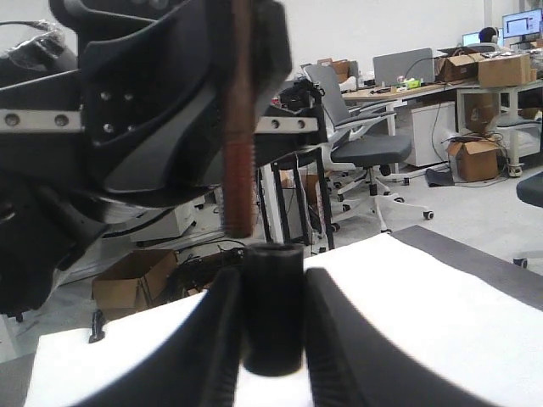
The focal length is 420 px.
The range from the camera to point column 351, row 218 is 296.5 cm.
Looking through the camera, point column 60, row 186 is about 15.1 cm away.
Straight-line distance, point column 195, row 268 to point column 58, row 89: 203.5 cm.
Comparing point column 58, row 89 and point column 47, row 364, the smaller distance from the camera belongs to point column 58, row 89.
Relative to the camera, point column 171, row 91 sits at a depth of 11.1 cm.
From point column 351, row 218 to point column 47, row 364 it is 254.7 cm.
Measured from the camera, point column 195, row 268 is 211.3 cm away.
